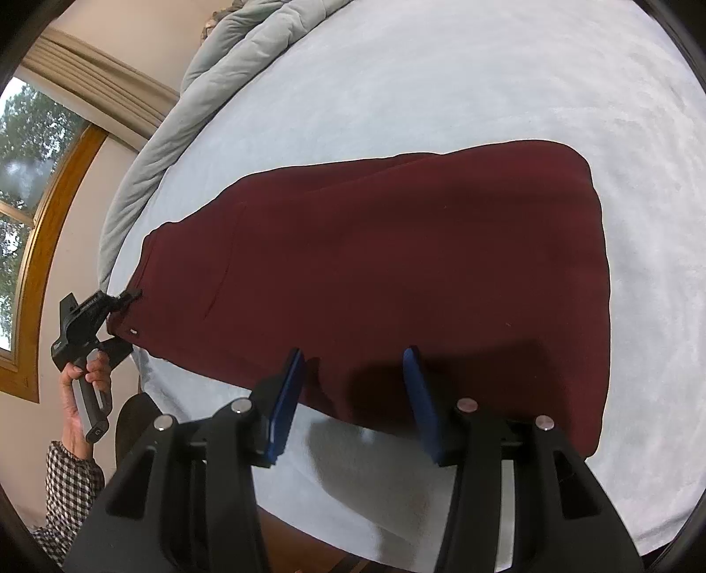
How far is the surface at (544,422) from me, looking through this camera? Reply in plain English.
Approximately 62 mm.

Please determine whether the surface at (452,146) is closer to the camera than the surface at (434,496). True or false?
False

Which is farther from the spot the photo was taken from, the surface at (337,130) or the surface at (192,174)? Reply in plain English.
The surface at (192,174) is further.

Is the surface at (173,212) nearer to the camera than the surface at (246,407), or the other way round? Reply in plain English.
The nearer one is the surface at (246,407).

